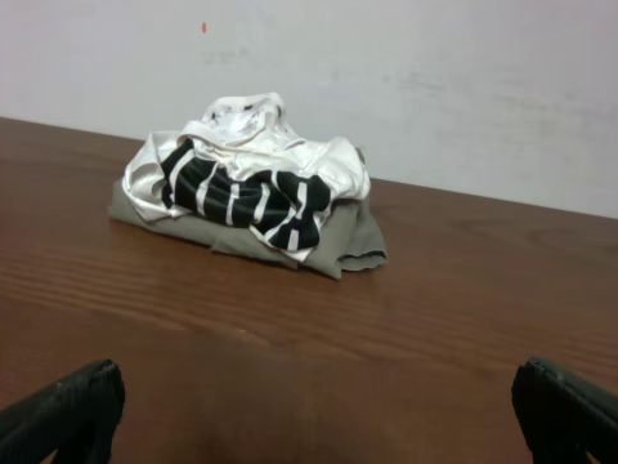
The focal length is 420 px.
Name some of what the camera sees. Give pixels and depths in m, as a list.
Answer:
- pale wall (421, 77): 0.540 m

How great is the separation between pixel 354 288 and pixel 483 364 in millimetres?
126

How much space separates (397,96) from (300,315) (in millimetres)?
347

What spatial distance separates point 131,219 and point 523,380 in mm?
401

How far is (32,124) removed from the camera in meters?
0.618

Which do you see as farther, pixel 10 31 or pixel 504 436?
pixel 10 31

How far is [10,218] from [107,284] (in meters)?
0.148

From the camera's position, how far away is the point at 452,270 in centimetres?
43.8

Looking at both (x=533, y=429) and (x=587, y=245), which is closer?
(x=533, y=429)

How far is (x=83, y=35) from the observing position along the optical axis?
55.8cm

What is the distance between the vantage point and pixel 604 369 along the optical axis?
34.0cm

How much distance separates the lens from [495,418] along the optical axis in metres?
0.287

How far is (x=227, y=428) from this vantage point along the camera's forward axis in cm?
25.6

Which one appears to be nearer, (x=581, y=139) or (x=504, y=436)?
(x=504, y=436)

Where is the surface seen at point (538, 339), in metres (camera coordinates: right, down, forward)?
(0.204, 0.095, 0.363)

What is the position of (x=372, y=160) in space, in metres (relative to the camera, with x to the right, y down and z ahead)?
(0.093, -0.103, 0.604)

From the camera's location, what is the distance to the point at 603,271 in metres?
0.479

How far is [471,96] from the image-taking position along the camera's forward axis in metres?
0.545
